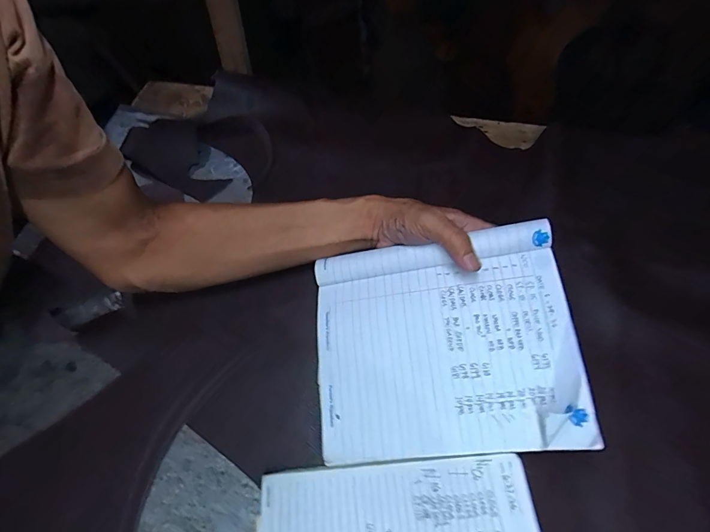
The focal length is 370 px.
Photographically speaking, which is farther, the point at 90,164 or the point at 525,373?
the point at 525,373

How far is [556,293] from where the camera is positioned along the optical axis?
296 mm

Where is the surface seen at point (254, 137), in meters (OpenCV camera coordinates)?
(-0.131, -0.167, 0.477)

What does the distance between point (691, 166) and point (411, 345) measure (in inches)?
18.56

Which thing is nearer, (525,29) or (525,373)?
(525,373)

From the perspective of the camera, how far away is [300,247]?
0.353m

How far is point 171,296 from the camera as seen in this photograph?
1.185ft

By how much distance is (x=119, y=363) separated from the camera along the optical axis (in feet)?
1.085

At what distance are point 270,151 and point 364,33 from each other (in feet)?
3.259

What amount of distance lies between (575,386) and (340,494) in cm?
19.6

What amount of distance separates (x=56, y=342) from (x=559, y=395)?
433mm

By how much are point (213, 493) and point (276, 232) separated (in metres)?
0.220

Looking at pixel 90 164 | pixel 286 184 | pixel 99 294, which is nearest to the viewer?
pixel 90 164

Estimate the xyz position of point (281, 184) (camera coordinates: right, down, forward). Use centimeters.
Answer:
(-9.5, -10.6, 47.4)

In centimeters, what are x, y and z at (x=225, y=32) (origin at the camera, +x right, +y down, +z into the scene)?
(-17.3, -31.4, 49.3)

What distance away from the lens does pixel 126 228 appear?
299 millimetres

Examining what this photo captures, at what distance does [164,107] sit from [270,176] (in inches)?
8.48

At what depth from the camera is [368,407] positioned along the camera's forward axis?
310 millimetres

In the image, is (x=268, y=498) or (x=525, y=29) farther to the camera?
(x=525, y=29)

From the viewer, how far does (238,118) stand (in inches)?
18.97

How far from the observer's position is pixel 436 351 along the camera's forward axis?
309 millimetres

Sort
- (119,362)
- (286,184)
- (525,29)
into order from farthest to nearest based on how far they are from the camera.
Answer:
1. (525,29)
2. (286,184)
3. (119,362)

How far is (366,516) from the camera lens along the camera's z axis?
268 millimetres
